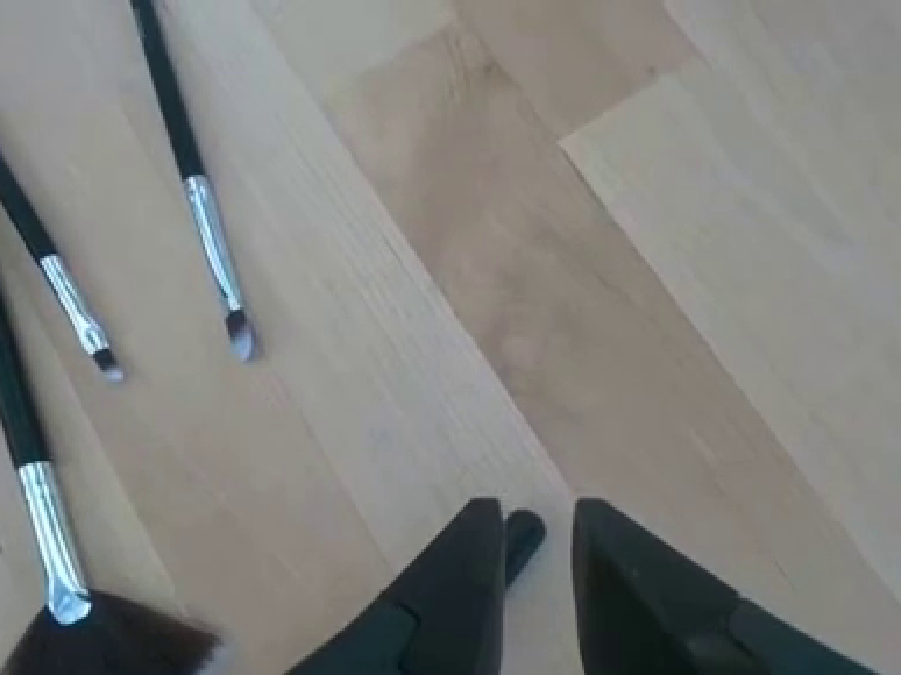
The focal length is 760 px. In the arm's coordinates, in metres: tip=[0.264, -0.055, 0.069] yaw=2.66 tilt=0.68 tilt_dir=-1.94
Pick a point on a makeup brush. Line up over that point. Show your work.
Makeup brush: at (525, 541)
Where the gripper would land: (548, 591)
Error right in the image ≈ -0.006 m
Error up in the image ≈ 0.011 m
Image right, in the arm's axes = (cos(yaw), sin(yaw)) = (cos(2.66), sin(2.66)) = (-0.886, 0.463)
Image up, in the arm's axes = (-sin(yaw), cos(yaw)) = (-0.463, -0.886)
Move = error right × image right + error up × image up = -0.006 × (-0.886, 0.463) + 0.011 × (-0.463, -0.886) = (0.000, -0.013) m
New position = tip + move = (0.264, -0.055) + (0.000, -0.013) = (0.264, -0.068) m
Length of the move = √(0.000² + (-0.013)²) = 0.013 m
Lined up already (within 0.02 m)? 0.013 < 0.02, so yes
